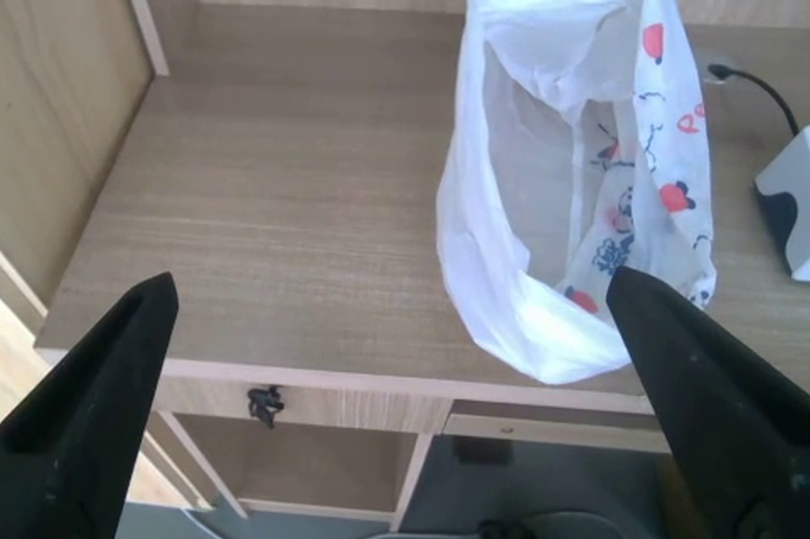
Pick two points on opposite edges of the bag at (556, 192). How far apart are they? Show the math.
Physical size: about 19.4 cm
Opposite edges: (438, 192), (711, 192)
Apparent size = 711 - 438 = 273 px
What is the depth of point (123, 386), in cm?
9.8
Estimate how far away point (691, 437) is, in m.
0.096
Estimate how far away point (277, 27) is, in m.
0.617
